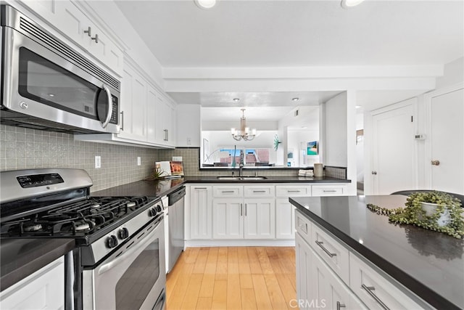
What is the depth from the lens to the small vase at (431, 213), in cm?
89.5
